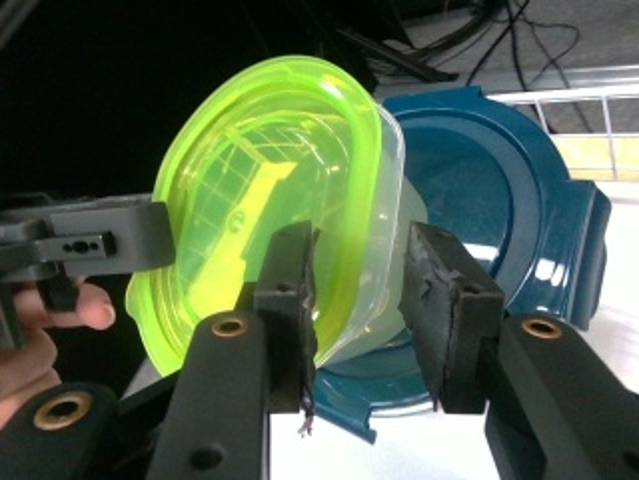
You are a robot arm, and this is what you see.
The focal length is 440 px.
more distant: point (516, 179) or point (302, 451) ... Point (302, 451).
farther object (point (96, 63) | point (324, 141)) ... Point (96, 63).
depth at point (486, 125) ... 19cm.
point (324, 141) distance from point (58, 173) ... 104cm.
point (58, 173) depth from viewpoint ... 100cm.
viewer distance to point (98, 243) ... 16cm.
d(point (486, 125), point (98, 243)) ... 17cm.
